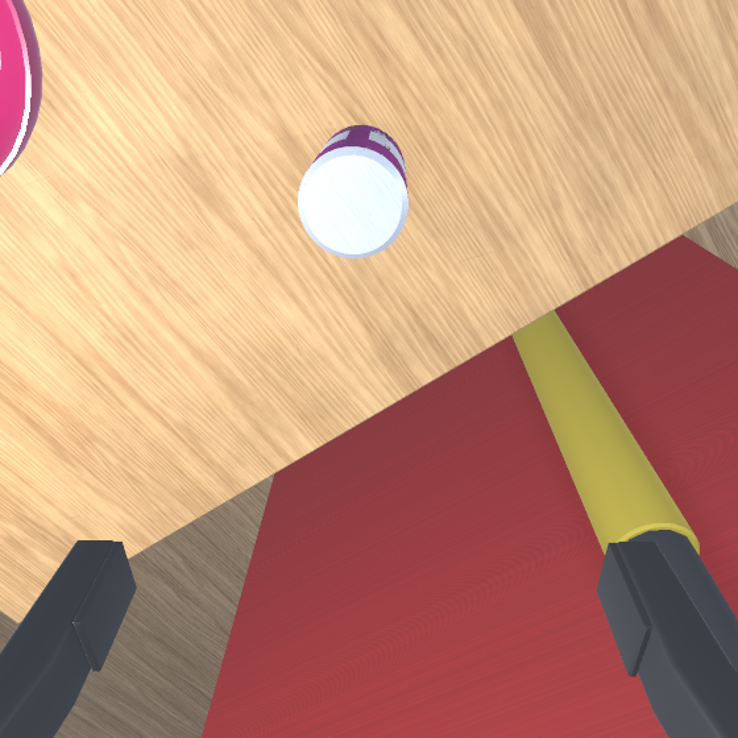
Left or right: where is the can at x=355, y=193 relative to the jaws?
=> left
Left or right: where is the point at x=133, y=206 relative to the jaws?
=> left
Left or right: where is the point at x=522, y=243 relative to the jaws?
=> right
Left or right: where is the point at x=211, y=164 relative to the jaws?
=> left
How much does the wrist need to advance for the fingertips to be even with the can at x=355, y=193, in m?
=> 0.269
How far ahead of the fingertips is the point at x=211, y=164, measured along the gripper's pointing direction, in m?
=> 0.392
